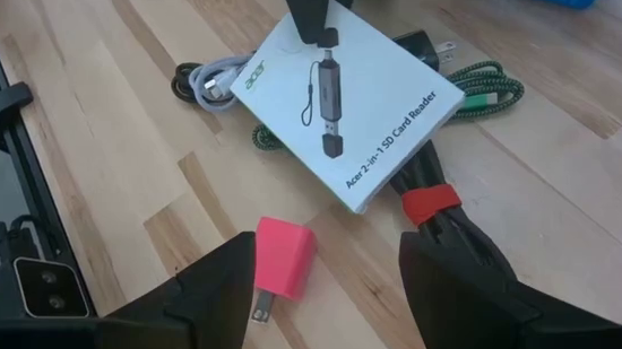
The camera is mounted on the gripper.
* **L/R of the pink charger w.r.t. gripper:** left
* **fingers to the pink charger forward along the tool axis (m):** 0.083
